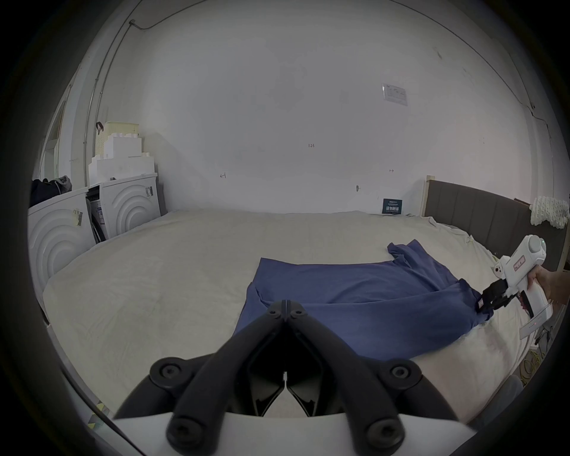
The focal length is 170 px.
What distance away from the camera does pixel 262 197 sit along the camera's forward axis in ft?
3.899

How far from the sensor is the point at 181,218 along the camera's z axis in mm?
961

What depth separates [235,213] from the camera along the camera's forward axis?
109.0cm

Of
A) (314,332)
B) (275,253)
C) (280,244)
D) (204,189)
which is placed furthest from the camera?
(204,189)

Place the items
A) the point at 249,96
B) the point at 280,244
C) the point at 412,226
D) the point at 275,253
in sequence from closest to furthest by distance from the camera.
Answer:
1. the point at 275,253
2. the point at 280,244
3. the point at 412,226
4. the point at 249,96

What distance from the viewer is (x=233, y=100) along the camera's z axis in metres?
0.957

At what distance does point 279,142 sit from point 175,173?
894mm

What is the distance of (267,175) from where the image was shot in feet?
3.725

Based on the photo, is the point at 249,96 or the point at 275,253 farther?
the point at 249,96

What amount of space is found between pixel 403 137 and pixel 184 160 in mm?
1719

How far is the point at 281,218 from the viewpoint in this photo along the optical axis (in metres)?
0.959

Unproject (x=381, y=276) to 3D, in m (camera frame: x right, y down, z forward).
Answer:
(0.268, 0.134, 0.413)

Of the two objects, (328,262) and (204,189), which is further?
(204,189)

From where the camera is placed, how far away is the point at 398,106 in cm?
85.8

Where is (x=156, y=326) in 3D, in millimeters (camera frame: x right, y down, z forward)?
(-266, 202, 241)

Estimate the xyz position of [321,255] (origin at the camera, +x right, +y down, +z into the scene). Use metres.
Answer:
(0.121, 0.089, 0.547)

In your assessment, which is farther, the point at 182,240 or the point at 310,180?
the point at 310,180

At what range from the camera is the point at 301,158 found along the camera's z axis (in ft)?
3.542

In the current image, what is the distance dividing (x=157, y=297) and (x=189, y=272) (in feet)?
0.425

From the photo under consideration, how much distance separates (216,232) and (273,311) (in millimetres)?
708

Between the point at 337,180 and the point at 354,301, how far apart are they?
3.088 ft

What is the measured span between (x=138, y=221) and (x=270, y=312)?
4.405 feet

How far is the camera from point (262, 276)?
43.1cm
